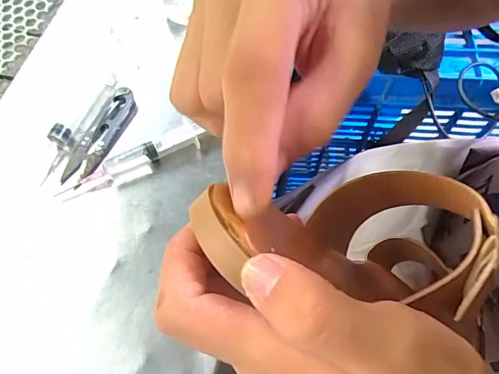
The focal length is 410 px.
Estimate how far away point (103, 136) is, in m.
0.35
